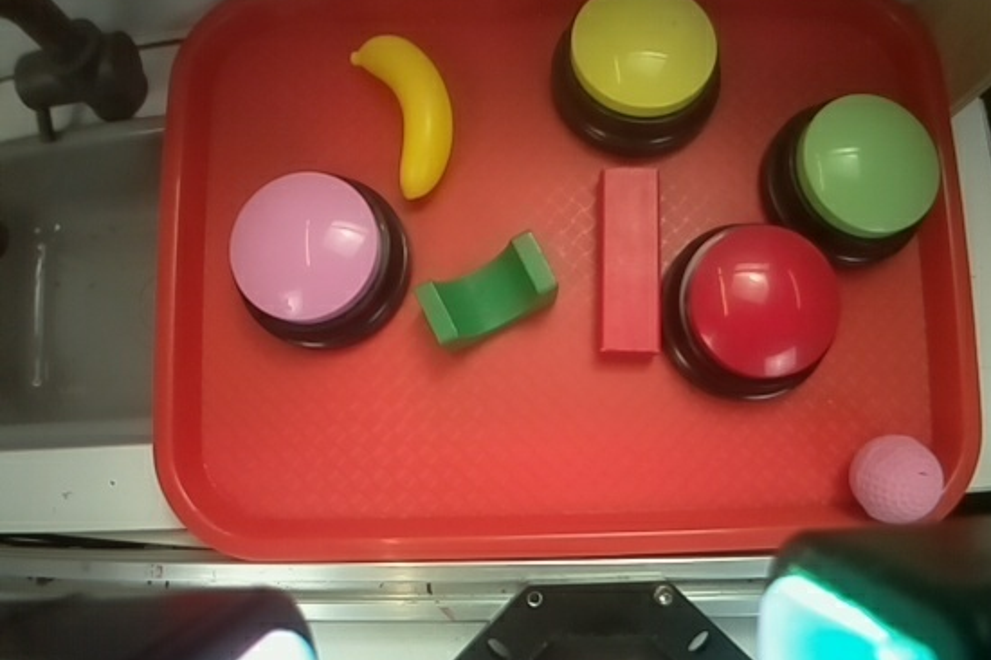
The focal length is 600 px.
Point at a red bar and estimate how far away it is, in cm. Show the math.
Position in the image: (629, 260)
Edge pixels: (630, 168), (630, 354)
Span in the image = 354 − 168 = 186 px
Actual span ≈ 9.2 cm
Depth = focal length × actual span / span in the image = 600 × 9.2 / 186 = 29.7 cm
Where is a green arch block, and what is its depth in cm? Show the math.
Position in the image: (485, 294)
Edge pixels: (430, 323), (548, 263)
Span in the image = √((548 − 430)² + (323 − 263)²) = 132 px
Actual span ≈ 6.2 cm
Depth = focal length × actual span / span in the image = 600 × 6.2 / 132 = 28.2 cm
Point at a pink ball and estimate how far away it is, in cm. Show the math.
Position in the image: (896, 475)
Edge pixels: (863, 447), (929, 513)
Span in the image = √((929 − 863)² + (513 − 447)²) = 93 px
Actual span ≈ 4.3 cm
Depth = focal length × actual span / span in the image = 600 × 4.3 / 93 = 27.7 cm
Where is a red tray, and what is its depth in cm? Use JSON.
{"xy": [543, 485], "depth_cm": 29.2}
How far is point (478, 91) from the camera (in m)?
0.306
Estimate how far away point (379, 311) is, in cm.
28.7
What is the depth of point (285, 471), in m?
0.292
